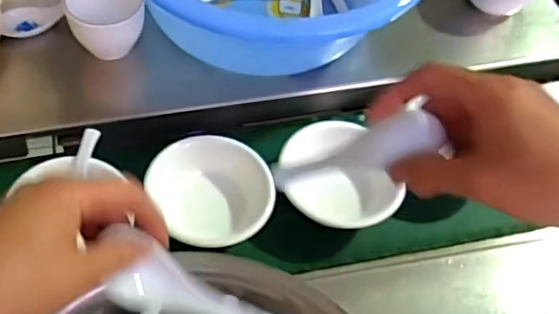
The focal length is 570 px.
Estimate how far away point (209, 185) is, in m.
0.493
